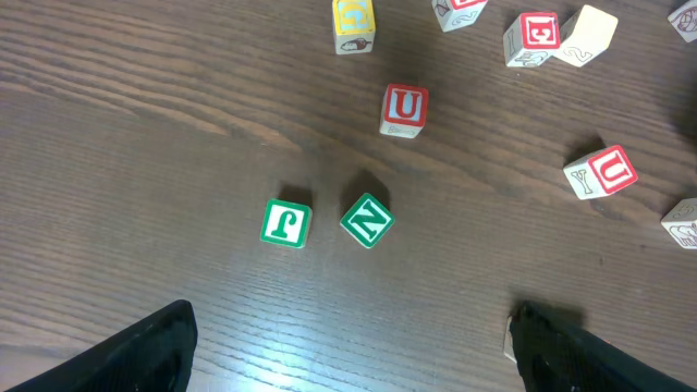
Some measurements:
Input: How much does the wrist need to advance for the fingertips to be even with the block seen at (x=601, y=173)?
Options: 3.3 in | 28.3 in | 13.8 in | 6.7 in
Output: 6.7 in
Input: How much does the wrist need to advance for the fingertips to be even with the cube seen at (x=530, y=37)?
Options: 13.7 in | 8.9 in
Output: 8.9 in
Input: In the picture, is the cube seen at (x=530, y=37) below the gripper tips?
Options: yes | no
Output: no
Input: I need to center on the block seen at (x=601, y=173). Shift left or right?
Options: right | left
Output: right
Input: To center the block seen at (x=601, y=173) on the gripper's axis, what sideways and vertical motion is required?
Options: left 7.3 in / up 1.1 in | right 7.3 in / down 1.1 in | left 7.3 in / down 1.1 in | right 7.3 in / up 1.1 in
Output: right 7.3 in / down 1.1 in
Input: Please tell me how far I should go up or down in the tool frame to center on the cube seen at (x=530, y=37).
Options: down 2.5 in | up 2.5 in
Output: up 2.5 in
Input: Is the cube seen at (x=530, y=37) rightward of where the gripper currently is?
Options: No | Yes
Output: Yes
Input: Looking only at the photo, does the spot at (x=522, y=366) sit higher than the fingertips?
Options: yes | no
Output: no
